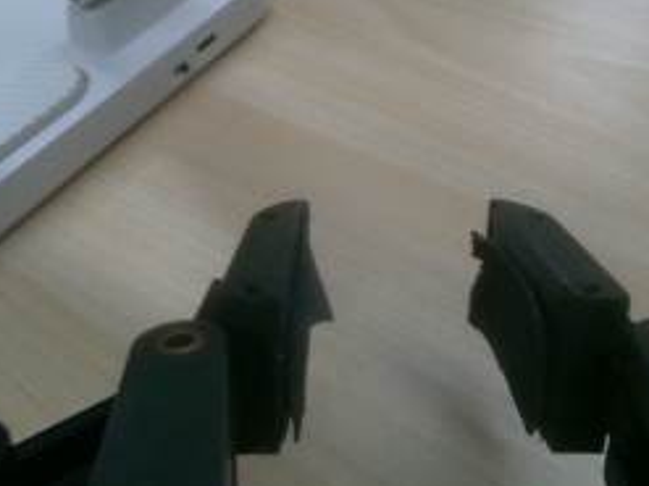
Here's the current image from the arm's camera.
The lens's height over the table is 5.1 inches.
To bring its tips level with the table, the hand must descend 1.3 inches.
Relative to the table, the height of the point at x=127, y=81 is 0.7 inches.
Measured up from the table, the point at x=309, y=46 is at 0.0 inches.
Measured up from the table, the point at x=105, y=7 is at 1.2 inches.
